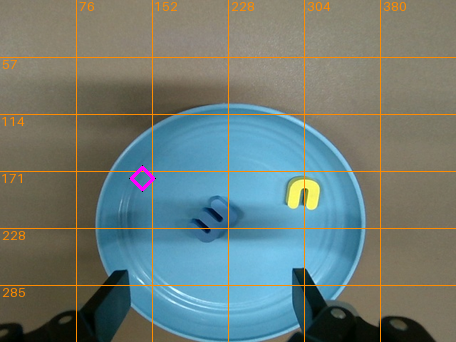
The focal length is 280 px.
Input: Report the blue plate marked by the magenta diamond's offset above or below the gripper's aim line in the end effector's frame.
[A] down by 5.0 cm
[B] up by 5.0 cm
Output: B
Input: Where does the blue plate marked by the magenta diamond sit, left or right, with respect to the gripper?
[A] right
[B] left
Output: B
